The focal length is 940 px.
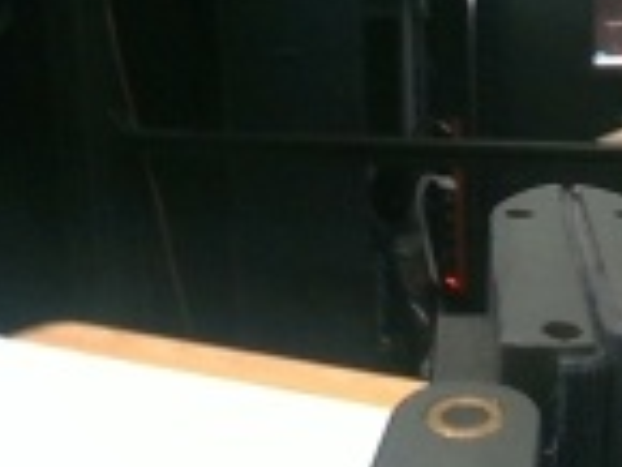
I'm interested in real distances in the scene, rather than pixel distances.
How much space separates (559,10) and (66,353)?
178.4 centimetres

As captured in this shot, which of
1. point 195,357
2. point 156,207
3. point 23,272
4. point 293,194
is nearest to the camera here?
point 195,357

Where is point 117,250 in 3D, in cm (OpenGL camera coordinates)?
(-31.2, -2.7, -162.6)

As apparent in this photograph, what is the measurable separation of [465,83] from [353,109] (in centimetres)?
64.0

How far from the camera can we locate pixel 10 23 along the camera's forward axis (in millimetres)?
1496

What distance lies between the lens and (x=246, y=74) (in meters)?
1.940

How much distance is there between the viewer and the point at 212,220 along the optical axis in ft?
5.817

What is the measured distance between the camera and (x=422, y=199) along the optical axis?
7.351 ft

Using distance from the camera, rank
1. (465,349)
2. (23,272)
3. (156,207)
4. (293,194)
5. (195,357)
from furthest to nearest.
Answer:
(293,194), (156,207), (23,272), (195,357), (465,349)

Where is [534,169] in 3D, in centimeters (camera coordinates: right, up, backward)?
(31.5, 9.1, -128.3)

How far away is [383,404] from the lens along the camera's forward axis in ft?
2.021

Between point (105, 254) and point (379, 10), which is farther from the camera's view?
point (379, 10)

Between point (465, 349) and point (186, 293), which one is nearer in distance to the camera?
point (465, 349)

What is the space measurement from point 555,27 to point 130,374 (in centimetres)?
180.8

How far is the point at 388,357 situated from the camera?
77.80 inches

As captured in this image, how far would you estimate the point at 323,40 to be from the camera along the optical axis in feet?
6.062

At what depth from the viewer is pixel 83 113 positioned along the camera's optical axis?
153.3cm

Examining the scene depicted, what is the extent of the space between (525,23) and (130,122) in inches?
43.33

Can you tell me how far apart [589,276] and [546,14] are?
2.283m

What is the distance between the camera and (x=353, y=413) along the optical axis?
58.3cm

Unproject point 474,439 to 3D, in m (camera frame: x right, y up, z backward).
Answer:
(0.012, -0.015, -0.068)

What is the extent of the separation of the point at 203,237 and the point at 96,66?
38.1 cm

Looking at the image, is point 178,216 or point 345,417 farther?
point 178,216
